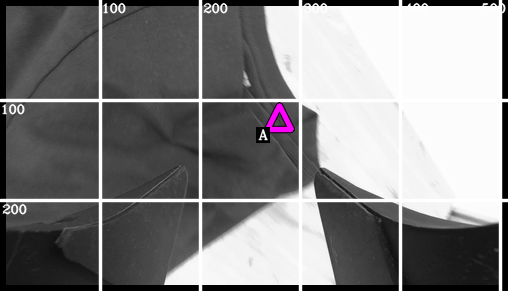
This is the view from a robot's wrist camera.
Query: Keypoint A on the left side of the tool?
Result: no
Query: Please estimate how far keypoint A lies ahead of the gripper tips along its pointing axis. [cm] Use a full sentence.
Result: Only counting the approach direction, keypoint A is forward of the fingertip plane by 9.2 centimeters.
